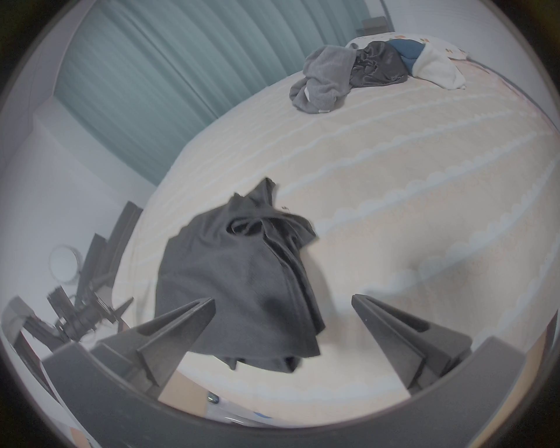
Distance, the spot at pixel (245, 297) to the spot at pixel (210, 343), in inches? 2.8
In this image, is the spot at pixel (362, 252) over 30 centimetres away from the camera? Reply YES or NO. NO.
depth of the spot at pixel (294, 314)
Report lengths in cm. 11.8
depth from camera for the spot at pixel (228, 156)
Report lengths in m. 0.389
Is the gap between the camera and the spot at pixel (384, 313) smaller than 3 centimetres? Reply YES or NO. NO.
